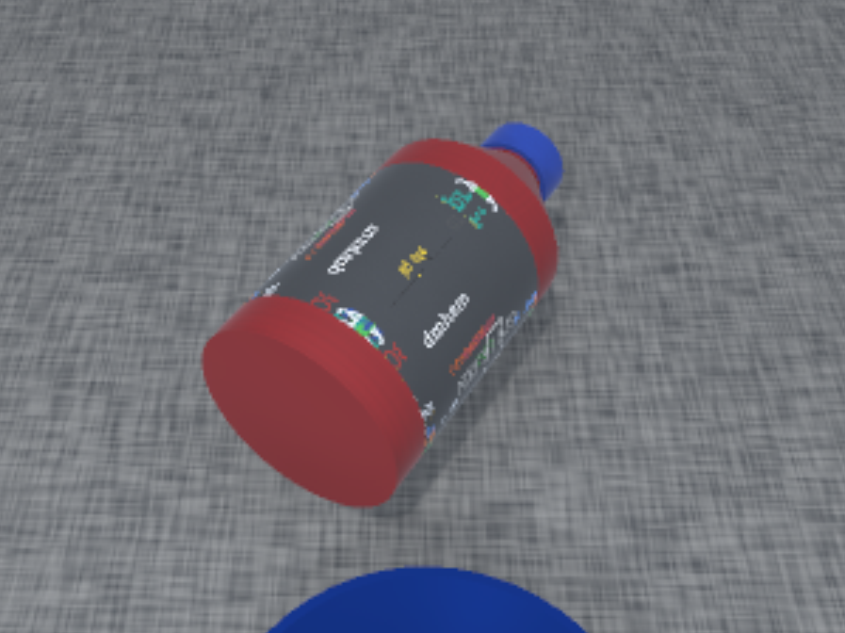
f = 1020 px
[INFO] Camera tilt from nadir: 42°
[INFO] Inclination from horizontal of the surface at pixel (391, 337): 33°
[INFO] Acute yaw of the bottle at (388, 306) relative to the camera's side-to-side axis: 59°
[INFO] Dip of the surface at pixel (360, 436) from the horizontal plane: 90°
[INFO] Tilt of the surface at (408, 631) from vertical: 35°
